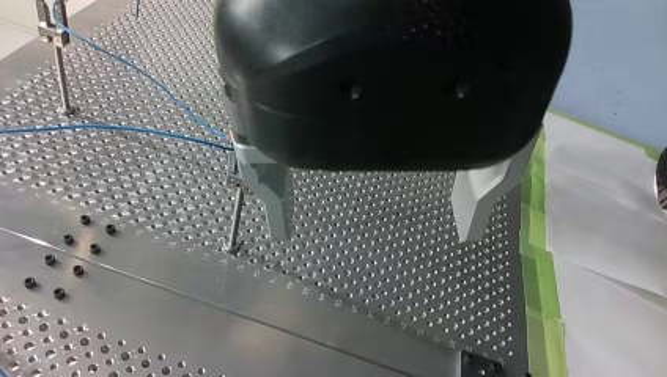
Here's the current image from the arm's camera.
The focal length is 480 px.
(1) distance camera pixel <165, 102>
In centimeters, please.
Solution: 71
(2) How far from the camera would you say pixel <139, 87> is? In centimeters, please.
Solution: 72
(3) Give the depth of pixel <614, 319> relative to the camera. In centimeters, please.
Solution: 66
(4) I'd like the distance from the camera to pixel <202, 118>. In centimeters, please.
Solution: 71
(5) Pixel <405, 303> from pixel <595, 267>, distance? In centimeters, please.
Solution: 34
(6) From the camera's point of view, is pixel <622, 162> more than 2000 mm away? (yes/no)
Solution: no
